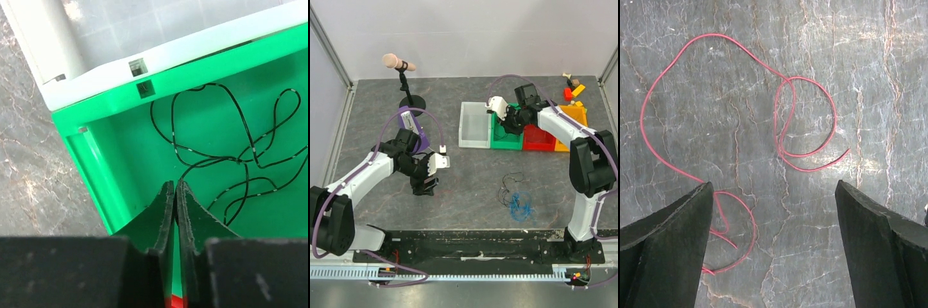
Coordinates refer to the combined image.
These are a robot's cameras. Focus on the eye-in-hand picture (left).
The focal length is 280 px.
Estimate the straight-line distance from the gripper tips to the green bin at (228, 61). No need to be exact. Approx. 7cm
